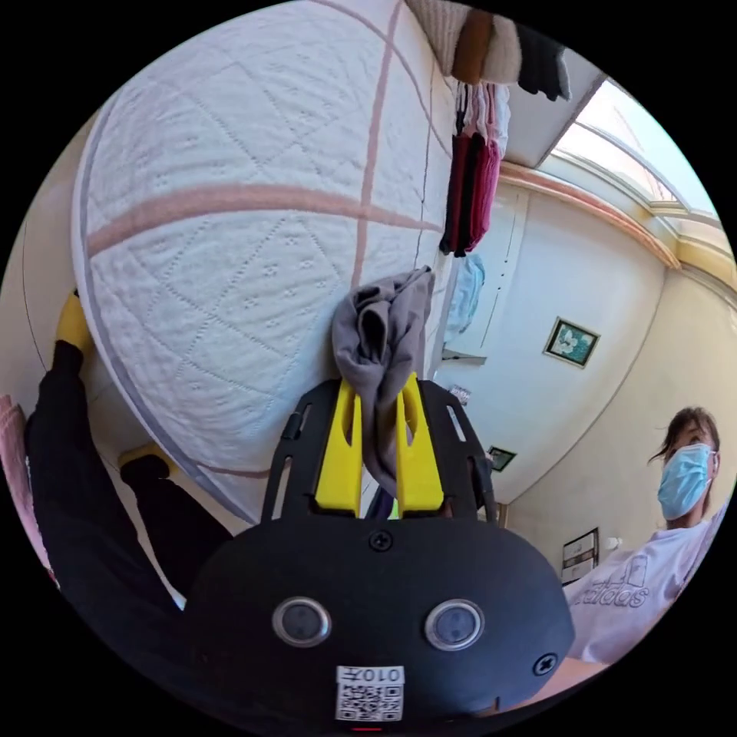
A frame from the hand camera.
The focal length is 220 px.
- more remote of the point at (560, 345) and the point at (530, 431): point at (530, 431)
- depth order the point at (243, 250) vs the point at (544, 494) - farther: point at (544, 494)
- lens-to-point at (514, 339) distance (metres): 2.0
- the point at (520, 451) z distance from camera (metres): 2.6
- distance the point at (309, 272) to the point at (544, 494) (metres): 3.9
